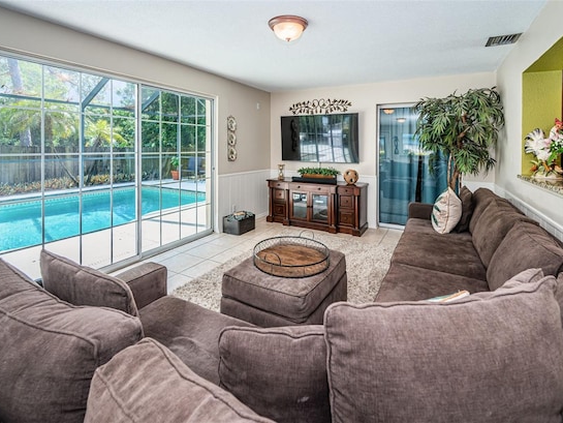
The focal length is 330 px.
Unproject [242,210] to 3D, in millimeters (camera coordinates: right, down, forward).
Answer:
(-684, -18, 5813)

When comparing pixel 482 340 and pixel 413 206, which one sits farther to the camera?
pixel 413 206

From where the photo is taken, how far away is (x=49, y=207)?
316 cm

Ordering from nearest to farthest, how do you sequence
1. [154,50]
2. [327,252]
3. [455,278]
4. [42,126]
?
1. [455,278]
2. [327,252]
3. [42,126]
4. [154,50]

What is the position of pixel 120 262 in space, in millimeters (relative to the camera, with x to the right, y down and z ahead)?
(-1831, 575, 3796)

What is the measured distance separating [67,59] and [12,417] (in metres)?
3.29

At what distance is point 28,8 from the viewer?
266cm

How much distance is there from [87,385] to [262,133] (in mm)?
5847

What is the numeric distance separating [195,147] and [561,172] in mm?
4140

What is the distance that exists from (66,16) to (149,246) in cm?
251

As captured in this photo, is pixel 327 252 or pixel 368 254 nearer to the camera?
pixel 327 252

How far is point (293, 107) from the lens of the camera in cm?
620

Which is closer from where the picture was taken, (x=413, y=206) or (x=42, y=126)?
(x=42, y=126)

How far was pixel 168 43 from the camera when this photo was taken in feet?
11.5

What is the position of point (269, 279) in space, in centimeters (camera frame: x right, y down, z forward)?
(-8, 44, 216)

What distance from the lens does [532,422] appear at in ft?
2.22

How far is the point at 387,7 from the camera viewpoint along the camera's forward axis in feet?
8.58

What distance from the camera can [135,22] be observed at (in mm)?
2926

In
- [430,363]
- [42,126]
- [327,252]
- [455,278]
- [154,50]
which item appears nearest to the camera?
[430,363]

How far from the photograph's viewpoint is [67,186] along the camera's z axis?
328cm

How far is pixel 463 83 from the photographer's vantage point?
4.86 metres

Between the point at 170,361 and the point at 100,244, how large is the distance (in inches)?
136

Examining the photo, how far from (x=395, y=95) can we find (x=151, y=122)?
368 cm
